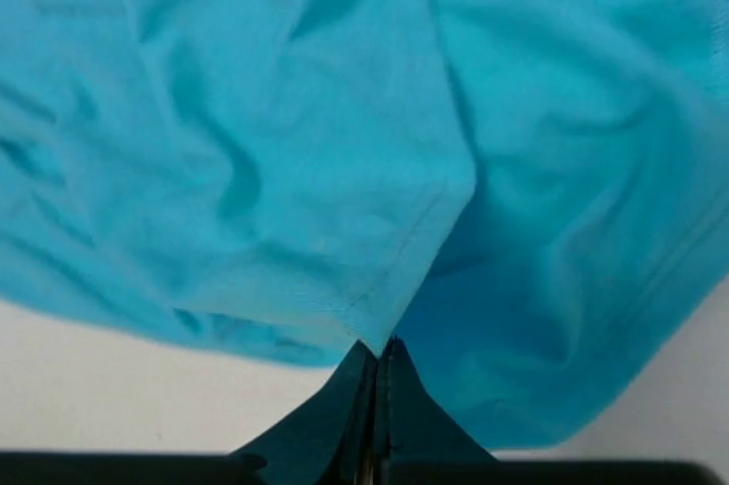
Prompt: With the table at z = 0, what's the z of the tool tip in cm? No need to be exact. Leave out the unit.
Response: 8

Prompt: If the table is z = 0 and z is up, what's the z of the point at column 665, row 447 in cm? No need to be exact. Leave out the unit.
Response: 0

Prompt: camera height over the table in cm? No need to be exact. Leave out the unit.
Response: 20

